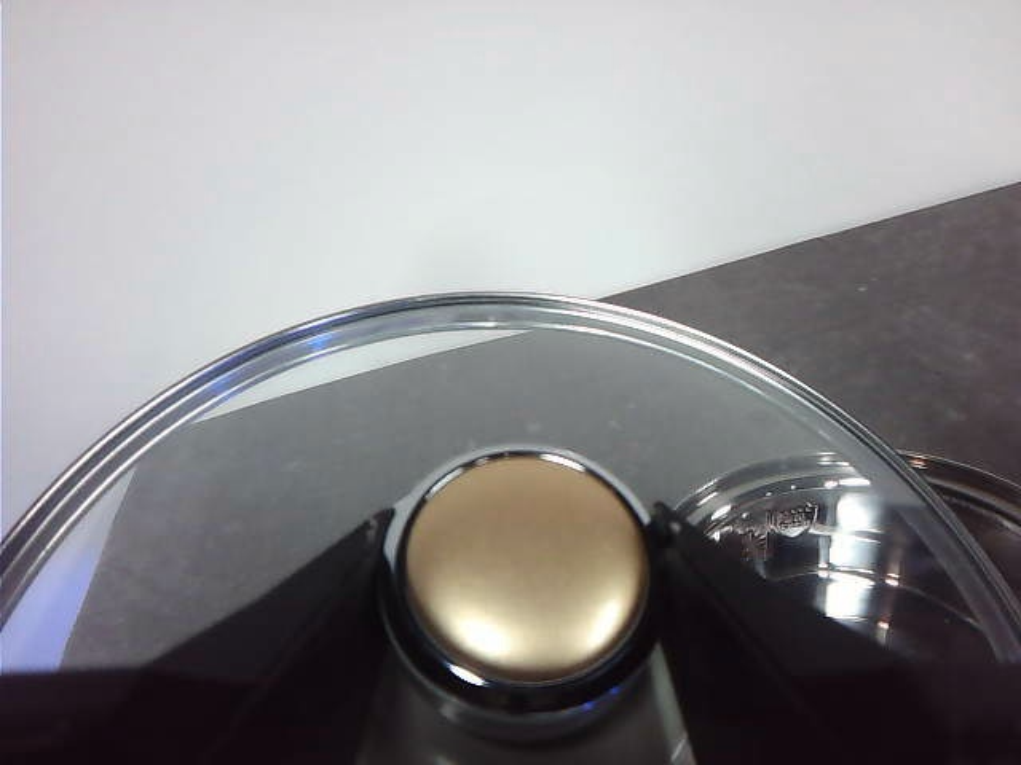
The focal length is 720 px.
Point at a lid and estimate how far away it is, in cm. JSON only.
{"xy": [508, 450], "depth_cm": 11.9}
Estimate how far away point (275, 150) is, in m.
0.72
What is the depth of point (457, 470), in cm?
11.5
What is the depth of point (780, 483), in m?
0.36
